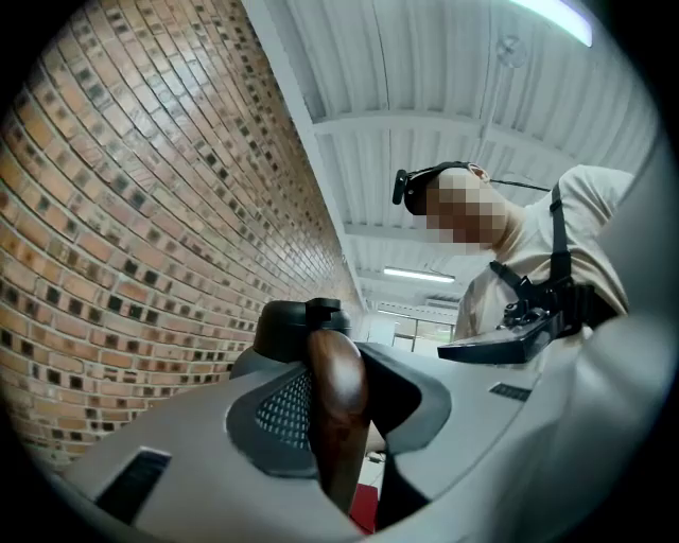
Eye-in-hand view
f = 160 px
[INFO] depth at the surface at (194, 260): 498 millimetres.
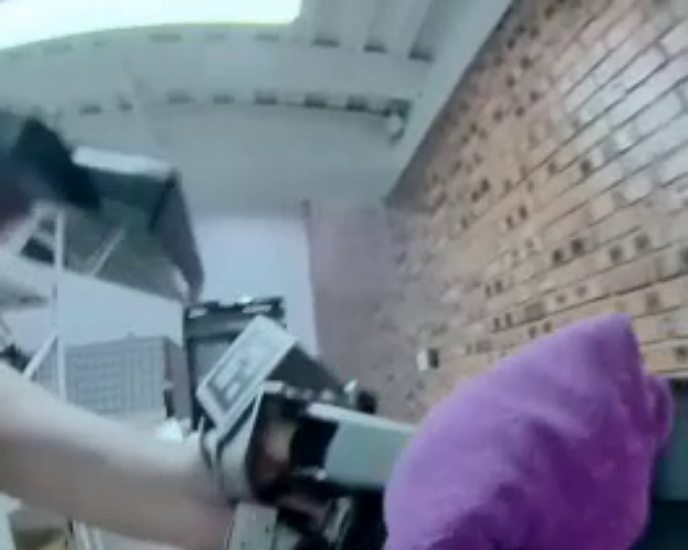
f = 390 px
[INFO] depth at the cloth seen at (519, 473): 80 millimetres.
